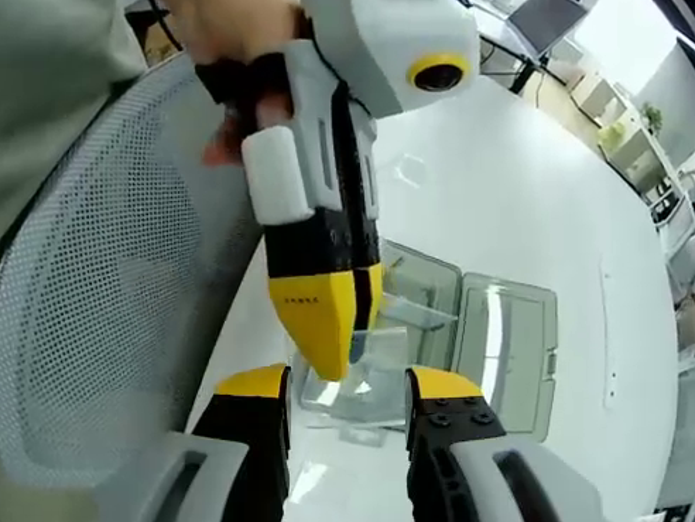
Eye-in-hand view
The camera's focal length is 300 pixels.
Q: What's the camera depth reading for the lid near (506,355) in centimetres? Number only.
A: 25
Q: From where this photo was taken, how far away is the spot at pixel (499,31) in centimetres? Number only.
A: 59
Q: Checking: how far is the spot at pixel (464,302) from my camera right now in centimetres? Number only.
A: 28
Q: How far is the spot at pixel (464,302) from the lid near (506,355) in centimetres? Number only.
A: 7
